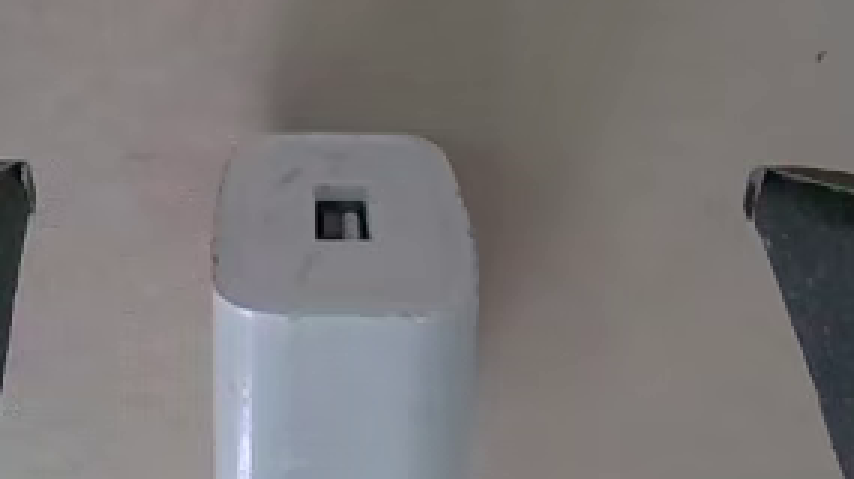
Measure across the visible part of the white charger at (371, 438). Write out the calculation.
Physical size: about 2.3 cm
Edge pixels: (214, 438), (468, 438)
Size in pixels = 468 - 214 = 254 px
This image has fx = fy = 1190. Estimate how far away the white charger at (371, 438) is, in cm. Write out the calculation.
Depth = focal length * physical size / size in pixels = 1190 * 2.3 / 254 = 10.8 cm
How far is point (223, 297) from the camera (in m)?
0.10
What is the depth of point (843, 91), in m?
0.13
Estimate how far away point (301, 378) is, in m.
0.10
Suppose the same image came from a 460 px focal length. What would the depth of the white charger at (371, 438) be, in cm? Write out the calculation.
Depth = focal length * physical size / size in pixels = 460 * 2.3 / 254 = 4.2 cm
